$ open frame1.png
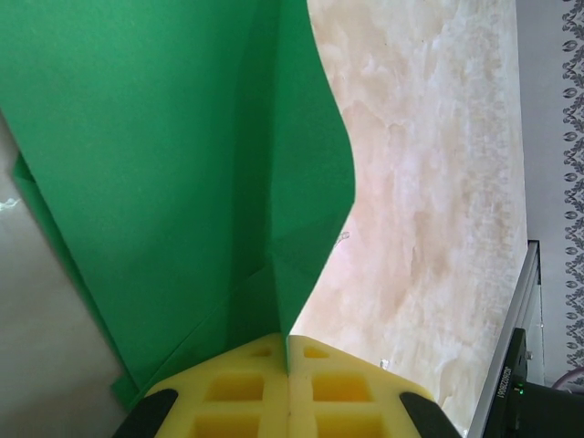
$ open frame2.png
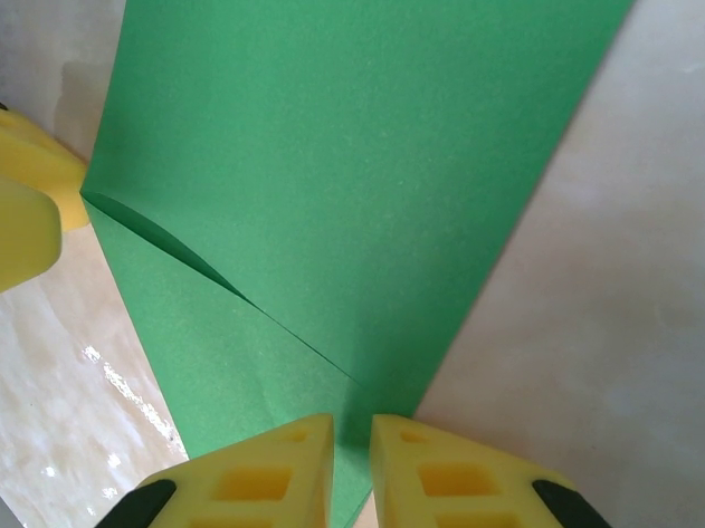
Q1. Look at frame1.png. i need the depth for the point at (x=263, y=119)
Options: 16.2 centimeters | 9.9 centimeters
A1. 9.9 centimeters

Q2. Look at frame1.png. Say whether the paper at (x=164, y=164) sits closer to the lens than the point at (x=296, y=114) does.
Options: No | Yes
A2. Yes

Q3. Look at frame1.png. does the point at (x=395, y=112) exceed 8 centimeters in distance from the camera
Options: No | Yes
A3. Yes

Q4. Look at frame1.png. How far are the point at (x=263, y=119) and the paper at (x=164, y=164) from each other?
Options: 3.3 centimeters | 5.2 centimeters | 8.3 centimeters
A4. 3.3 centimeters

